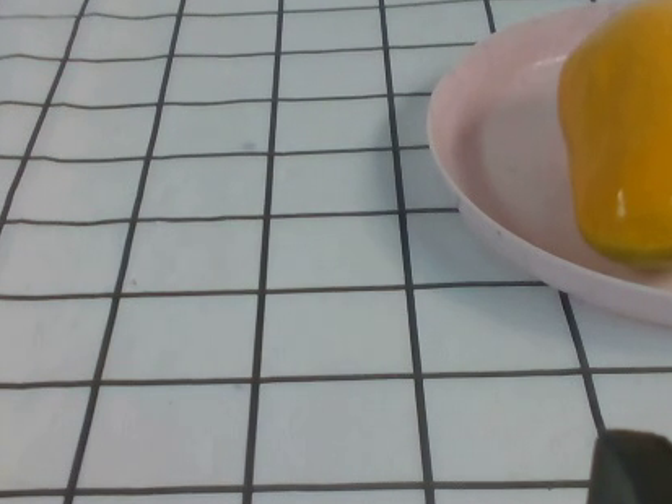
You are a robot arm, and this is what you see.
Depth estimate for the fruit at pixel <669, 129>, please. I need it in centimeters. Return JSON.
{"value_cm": 30.0}
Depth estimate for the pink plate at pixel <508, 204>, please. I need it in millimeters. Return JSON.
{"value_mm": 356}
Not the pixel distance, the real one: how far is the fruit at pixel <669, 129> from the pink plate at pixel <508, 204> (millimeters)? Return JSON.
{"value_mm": 70}
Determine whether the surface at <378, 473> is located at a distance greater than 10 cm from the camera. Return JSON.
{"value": true}
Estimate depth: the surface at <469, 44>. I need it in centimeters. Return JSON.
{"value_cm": 45.4}
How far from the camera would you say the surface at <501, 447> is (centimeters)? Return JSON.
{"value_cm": 27.4}
